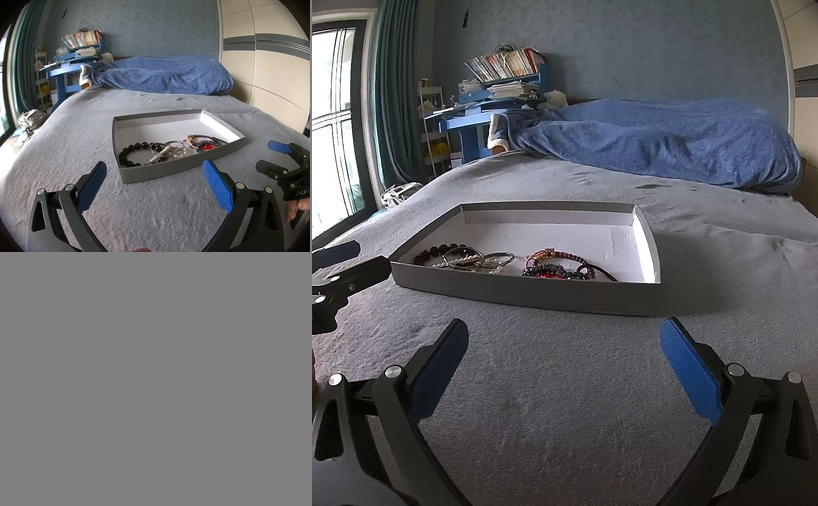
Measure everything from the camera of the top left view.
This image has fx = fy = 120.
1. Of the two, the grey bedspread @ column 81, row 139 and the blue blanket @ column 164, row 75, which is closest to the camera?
The grey bedspread.
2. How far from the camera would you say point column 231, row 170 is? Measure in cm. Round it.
19 centimetres.
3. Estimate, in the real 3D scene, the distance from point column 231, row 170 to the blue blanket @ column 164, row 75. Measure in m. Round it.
0.90 metres.
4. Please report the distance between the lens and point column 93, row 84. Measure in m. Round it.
0.84 metres.
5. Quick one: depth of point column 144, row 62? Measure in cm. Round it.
106 centimetres.
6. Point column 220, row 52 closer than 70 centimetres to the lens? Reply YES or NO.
NO.
